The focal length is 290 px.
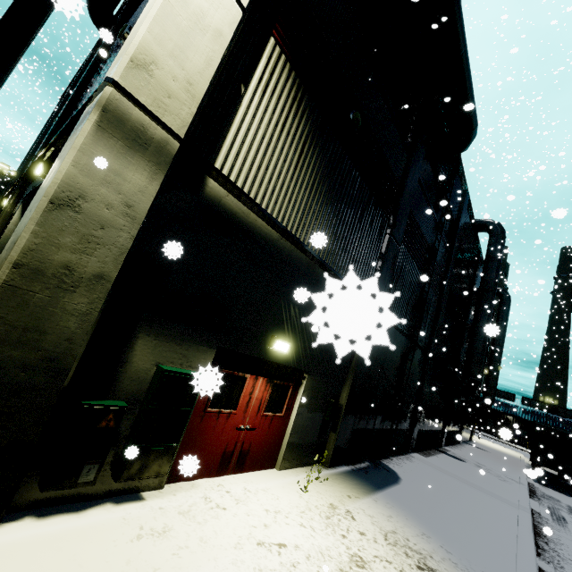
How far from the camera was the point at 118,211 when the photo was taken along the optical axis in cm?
348

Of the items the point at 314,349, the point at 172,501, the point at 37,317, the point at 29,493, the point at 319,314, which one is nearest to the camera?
the point at 319,314

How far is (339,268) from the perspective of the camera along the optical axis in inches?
305

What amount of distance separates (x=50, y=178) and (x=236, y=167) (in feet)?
8.57

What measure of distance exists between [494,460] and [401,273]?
2079 cm

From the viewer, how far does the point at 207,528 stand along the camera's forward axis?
158 inches

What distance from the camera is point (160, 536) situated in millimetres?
3586

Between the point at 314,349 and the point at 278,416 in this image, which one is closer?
the point at 278,416

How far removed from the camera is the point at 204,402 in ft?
16.7

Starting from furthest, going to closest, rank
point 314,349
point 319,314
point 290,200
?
point 314,349
point 290,200
point 319,314

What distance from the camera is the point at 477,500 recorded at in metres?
9.97

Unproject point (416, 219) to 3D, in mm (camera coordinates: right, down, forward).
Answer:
(5321, -2725, 11703)

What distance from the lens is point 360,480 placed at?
7.97 meters

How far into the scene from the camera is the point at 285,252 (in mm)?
6090

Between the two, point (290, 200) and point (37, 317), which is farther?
point (290, 200)

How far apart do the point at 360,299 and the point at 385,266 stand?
9.65 m

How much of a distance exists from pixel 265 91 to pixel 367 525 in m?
8.53

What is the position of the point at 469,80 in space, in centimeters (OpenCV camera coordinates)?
(653, -730, 1017)

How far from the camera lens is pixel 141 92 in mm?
3529

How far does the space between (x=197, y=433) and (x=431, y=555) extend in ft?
16.3

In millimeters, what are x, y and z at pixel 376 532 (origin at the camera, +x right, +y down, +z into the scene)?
(1752, 4755, 5523)

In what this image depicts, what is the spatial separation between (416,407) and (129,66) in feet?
53.2

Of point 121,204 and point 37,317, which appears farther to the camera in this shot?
point 121,204
